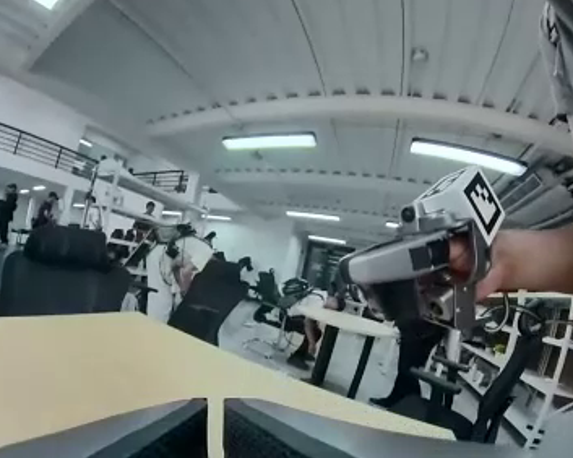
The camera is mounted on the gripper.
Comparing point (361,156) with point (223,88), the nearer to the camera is point (223,88).
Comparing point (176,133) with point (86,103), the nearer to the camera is point (86,103).
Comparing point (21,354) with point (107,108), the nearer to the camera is point (21,354).
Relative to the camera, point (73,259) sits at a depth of 0.70 m.
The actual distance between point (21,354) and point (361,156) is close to 3.95 m.
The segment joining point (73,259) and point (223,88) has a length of 2.51 m.
